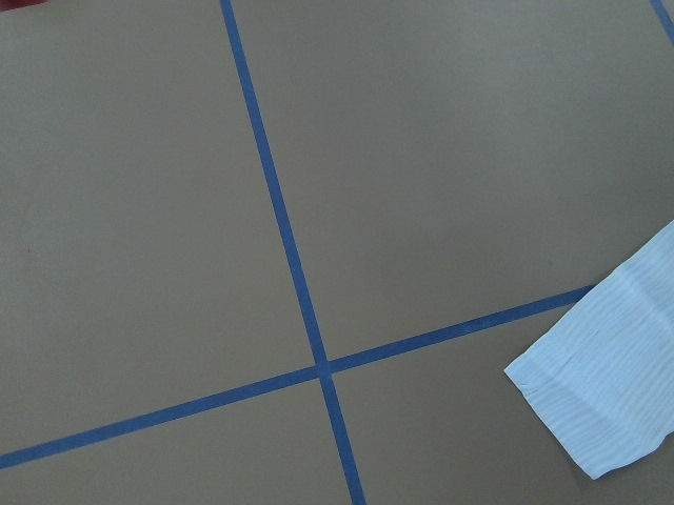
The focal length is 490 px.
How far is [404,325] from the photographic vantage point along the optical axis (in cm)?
39.6

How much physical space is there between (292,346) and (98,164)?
0.232 metres

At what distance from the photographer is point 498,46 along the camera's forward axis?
45.6 centimetres

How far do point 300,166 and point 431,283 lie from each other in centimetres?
15.0

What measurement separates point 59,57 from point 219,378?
0.330 m

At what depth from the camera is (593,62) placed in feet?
1.487

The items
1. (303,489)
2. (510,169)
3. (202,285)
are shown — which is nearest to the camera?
(303,489)

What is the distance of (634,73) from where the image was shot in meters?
0.451

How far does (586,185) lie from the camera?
0.425m

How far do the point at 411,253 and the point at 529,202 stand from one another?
112 mm

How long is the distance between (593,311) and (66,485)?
0.431m

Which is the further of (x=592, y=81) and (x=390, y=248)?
(x=592, y=81)

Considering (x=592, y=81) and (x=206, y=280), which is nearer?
(x=206, y=280)

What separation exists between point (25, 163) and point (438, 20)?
1.295 feet

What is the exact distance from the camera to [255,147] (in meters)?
0.430

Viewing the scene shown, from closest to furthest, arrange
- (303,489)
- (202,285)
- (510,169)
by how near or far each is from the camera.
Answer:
1. (303,489)
2. (202,285)
3. (510,169)

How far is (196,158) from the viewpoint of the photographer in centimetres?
42.7

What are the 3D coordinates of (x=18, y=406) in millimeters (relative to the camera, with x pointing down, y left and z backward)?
(118, 247, -378)

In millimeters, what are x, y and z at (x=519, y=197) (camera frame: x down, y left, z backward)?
(-50, -157, -422)

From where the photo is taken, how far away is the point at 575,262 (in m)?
0.409

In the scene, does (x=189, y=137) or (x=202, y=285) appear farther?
(x=189, y=137)

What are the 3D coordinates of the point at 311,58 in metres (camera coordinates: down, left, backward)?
(-0.182, 0.024, -0.451)

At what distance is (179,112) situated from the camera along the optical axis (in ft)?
1.435
